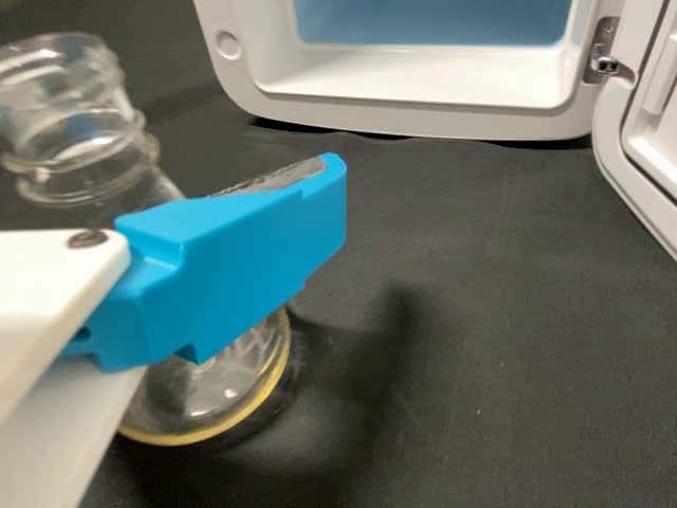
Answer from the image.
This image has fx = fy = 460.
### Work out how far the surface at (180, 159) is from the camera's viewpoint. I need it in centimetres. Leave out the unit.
34.2

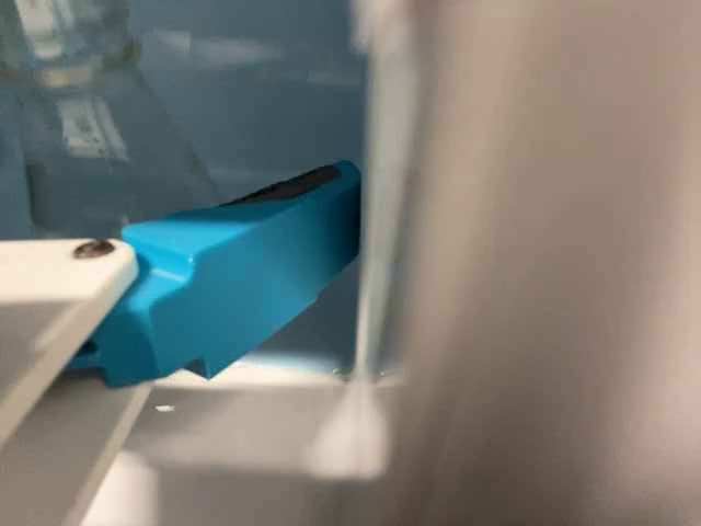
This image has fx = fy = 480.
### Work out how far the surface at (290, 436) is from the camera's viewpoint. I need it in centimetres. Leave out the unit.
17.2

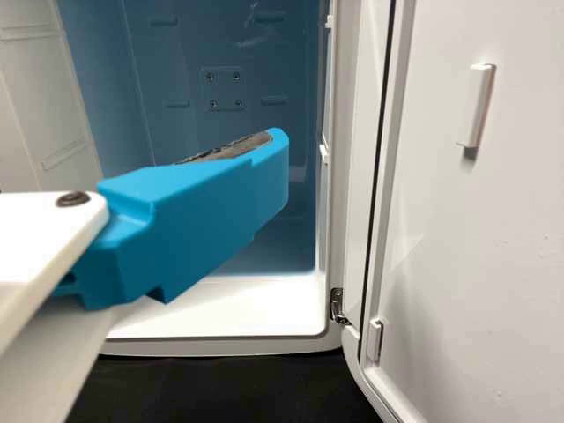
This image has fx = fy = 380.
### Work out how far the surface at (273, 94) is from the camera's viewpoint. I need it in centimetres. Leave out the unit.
45.0

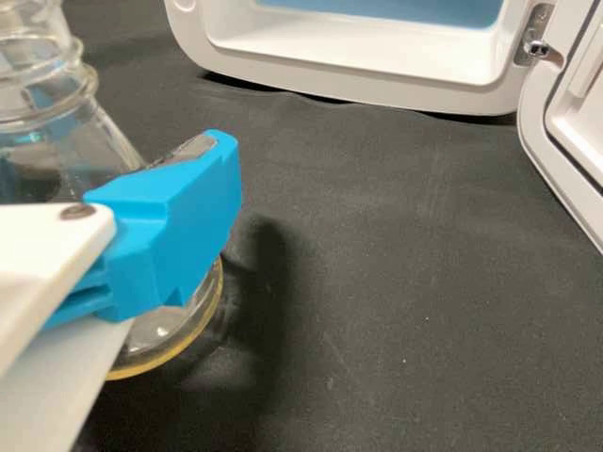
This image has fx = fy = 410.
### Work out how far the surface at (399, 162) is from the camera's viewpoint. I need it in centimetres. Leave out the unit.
25.9

